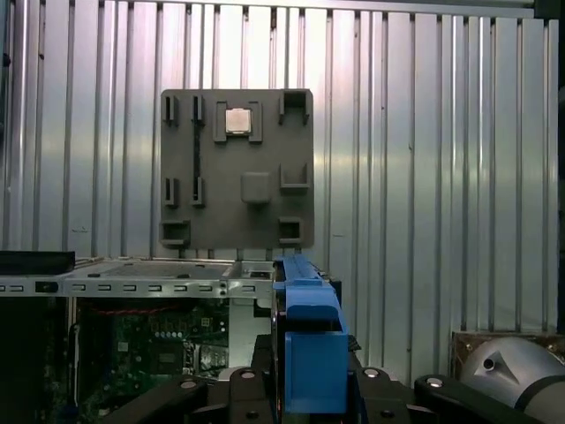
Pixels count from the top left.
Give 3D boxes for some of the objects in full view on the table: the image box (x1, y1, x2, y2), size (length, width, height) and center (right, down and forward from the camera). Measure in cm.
1. gray plastic tray: [161, 90, 314, 249], [21.3, 20.5, 14.7], [-5.8, -6.0, 41.4] cm

